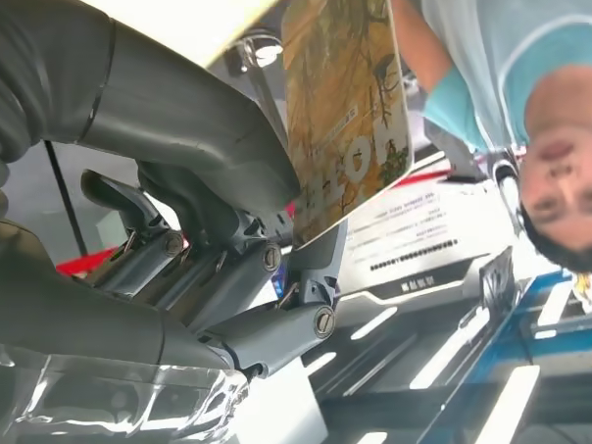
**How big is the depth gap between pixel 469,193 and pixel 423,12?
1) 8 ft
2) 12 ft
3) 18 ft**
3) 18 ft

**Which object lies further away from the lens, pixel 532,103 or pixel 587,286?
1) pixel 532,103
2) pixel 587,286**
2) pixel 587,286

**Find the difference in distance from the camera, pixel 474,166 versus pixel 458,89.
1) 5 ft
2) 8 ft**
2) 8 ft

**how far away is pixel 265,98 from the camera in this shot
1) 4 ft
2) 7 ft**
2) 7 ft

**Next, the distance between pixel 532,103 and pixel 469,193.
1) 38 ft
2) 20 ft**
2) 20 ft

